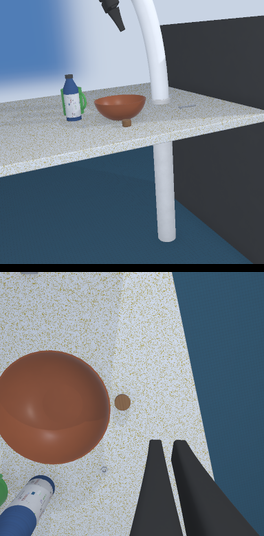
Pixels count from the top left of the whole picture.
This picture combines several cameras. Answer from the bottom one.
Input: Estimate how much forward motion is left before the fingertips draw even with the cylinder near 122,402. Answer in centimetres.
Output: 27.2 cm
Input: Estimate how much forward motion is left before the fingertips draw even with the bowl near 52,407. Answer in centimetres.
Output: 27.4 cm
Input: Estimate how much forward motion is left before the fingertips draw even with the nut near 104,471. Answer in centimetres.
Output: 23.0 cm
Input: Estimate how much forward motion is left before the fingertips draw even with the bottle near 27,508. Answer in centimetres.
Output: 12.3 cm
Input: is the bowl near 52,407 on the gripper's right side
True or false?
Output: false
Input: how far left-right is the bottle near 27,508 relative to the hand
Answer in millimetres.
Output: left: 190 mm
